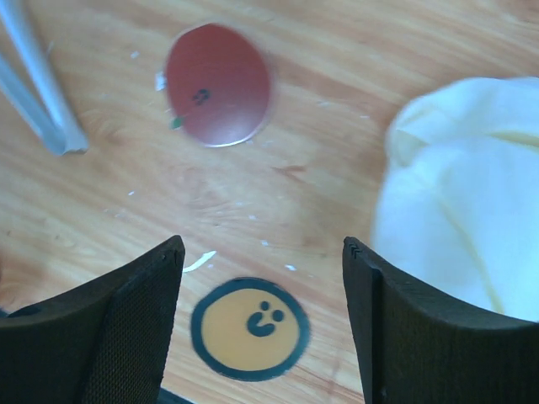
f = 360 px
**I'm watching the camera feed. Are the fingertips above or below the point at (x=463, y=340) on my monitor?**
above

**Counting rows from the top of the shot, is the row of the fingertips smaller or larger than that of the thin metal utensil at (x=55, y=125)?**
larger

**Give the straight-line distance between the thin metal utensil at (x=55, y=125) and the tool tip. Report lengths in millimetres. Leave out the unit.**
205

